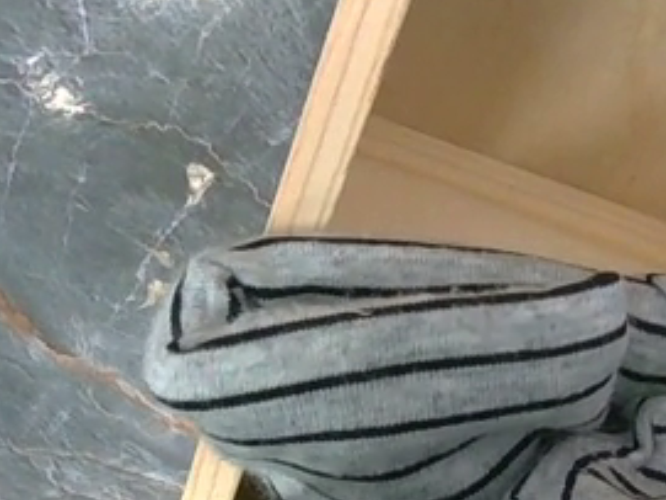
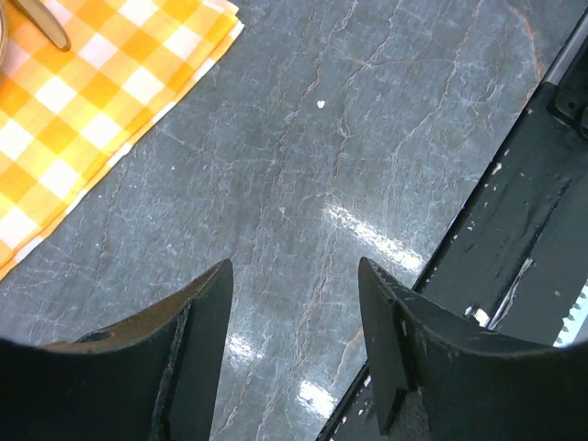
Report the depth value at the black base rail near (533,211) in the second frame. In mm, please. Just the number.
305
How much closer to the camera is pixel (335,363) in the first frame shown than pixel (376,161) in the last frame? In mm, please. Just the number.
203
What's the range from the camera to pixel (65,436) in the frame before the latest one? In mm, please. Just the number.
204
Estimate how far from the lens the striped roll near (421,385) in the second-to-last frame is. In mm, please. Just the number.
104
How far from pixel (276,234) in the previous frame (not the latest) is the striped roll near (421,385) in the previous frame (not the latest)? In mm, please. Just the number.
26
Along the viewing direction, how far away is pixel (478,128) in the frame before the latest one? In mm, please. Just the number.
161
